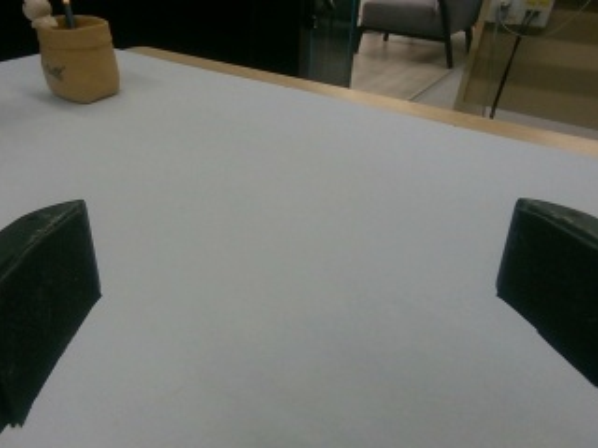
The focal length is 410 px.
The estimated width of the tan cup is 2.9in.
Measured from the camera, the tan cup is 16.4in away.
